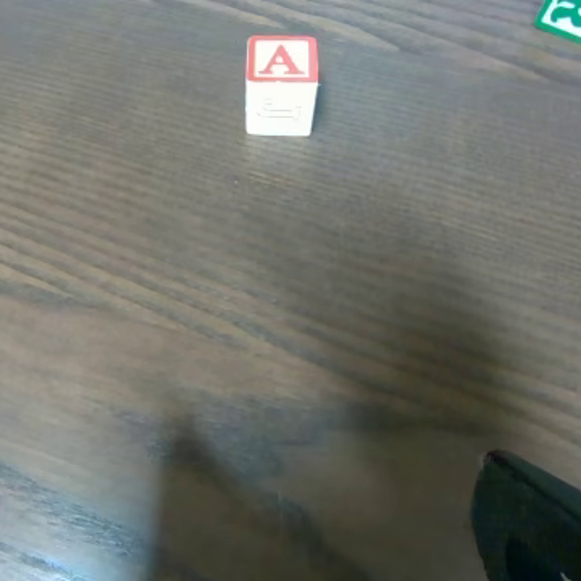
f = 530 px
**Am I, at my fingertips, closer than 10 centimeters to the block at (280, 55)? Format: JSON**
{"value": false}

